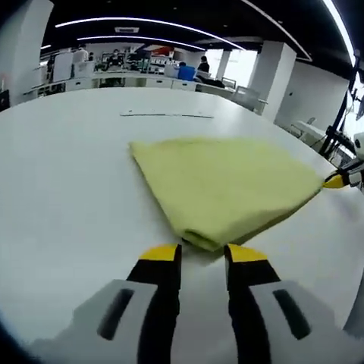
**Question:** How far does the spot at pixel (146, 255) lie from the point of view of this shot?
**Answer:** About 3.7 inches

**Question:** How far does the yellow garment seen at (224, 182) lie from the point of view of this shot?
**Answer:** About 8.4 inches

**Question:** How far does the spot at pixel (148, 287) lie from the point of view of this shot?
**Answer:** About 2.5 inches

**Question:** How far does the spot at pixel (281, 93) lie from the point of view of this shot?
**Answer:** About 135.5 inches

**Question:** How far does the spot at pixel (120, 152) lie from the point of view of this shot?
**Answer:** About 9.5 inches

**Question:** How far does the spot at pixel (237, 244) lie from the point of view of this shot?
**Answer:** About 5.7 inches

